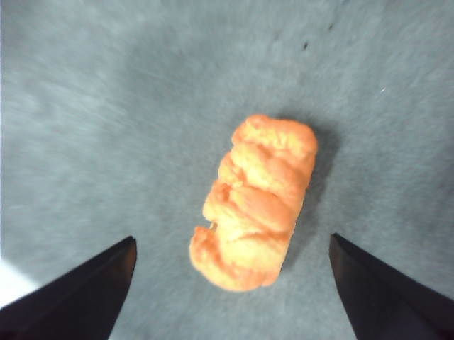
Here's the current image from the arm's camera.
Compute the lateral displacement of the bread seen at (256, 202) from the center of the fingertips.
Right: 1.3 cm
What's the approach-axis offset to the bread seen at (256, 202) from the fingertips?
6.3 cm
